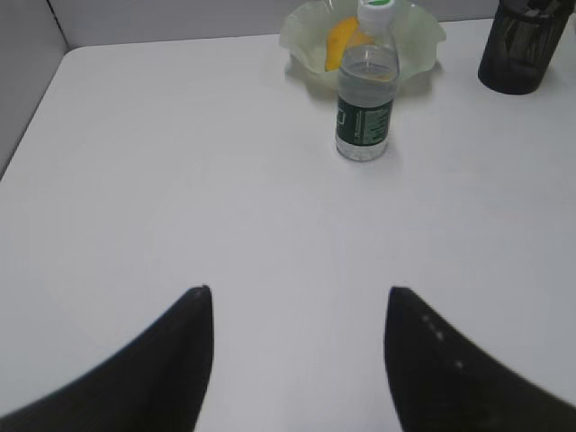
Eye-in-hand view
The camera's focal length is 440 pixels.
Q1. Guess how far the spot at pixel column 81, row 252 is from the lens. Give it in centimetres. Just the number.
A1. 42.4

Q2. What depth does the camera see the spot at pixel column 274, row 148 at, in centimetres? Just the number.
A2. 51.4

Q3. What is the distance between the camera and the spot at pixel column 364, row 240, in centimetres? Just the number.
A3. 42.2

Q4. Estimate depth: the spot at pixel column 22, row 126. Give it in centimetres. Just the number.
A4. 55.1

